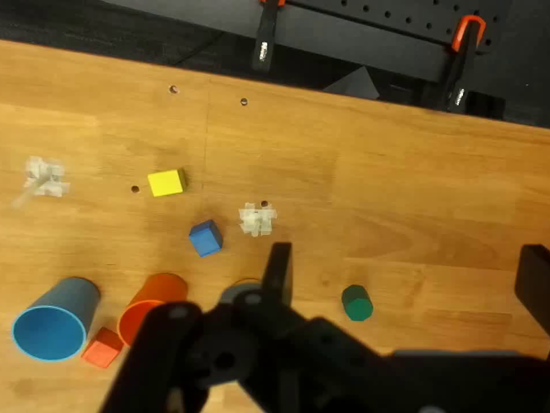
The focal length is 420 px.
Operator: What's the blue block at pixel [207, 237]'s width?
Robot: I'd estimate 3.7 centimetres.
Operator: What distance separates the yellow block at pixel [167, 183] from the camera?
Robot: 49.7 centimetres from the camera.
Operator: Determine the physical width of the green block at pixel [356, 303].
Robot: Around 4.0 centimetres across.
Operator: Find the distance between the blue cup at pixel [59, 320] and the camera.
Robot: Roughly 53.3 centimetres.
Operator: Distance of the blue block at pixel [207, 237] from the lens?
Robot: Somewhere near 52.7 centimetres.
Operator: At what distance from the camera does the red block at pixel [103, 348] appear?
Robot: That's 56.5 centimetres.
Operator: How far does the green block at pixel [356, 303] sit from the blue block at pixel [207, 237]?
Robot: It's about 22.0 centimetres.
